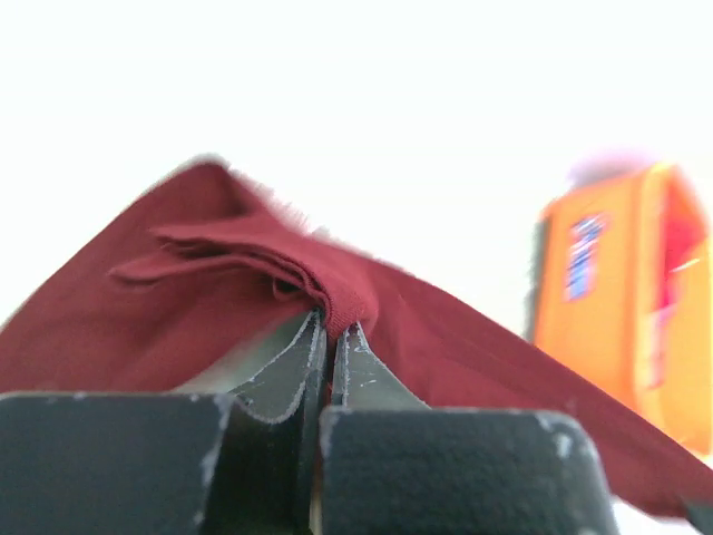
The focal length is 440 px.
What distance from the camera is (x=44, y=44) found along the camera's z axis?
0.31 m

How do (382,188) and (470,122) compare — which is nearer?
(382,188)

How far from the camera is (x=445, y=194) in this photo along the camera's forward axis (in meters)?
0.55

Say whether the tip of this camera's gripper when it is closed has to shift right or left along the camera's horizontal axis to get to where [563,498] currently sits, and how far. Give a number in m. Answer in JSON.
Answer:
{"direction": "right", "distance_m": 0.020}

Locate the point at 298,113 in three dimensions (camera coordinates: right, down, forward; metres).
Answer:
(-0.056, -0.156, 0.431)

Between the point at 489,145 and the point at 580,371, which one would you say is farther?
the point at 489,145

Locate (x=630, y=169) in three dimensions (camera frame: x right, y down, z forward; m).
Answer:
(0.439, -0.160, 0.688)

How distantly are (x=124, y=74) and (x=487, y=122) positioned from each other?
473mm

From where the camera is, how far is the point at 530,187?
680 mm

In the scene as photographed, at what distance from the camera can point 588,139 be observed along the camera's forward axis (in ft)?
2.15

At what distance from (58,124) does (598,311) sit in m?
0.59

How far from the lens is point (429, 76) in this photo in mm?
556

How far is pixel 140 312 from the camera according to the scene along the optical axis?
252 mm

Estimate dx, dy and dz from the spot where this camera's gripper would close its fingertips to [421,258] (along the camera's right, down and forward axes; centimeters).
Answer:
(8.5, -3.2, 36.9)

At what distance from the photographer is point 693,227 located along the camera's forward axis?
26.71 inches

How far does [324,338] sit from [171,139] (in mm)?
303

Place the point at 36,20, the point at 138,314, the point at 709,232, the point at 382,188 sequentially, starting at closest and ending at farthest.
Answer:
the point at 138,314 → the point at 36,20 → the point at 382,188 → the point at 709,232

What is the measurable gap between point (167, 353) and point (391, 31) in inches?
18.08

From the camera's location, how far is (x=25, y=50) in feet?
0.98

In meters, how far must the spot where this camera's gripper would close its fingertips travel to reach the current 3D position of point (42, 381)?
0.20

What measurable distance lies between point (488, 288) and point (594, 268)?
0.458 feet

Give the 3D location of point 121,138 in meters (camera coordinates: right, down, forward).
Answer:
(-0.179, -0.101, 0.332)

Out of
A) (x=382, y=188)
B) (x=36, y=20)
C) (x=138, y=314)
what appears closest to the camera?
(x=138, y=314)

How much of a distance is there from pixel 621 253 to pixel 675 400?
0.29 metres

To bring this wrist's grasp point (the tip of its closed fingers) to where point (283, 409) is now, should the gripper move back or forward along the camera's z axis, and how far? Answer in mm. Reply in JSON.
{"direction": "back", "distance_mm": 78}

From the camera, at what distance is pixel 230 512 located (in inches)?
1.62

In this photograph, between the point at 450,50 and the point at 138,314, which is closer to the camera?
the point at 138,314
